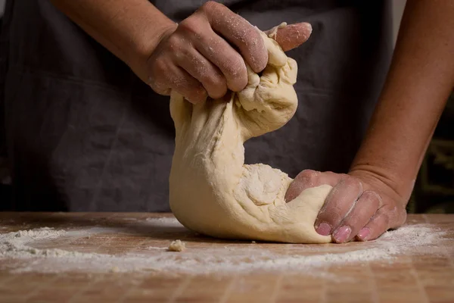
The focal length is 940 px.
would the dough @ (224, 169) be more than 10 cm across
Yep.
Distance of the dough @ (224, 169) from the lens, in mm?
1301 mm from the camera.
